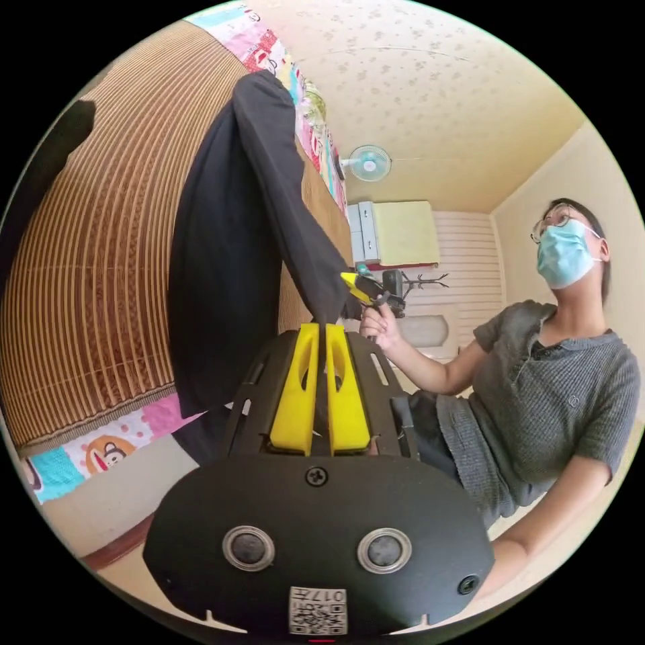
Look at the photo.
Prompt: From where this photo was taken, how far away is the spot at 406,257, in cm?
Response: 263.9

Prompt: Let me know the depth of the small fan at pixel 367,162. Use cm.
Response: 130.7

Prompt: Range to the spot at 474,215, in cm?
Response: 244.5

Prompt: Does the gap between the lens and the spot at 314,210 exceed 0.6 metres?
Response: Yes.

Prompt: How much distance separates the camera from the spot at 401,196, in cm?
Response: 234.3

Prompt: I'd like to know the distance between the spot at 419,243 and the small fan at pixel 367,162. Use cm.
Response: 163.9

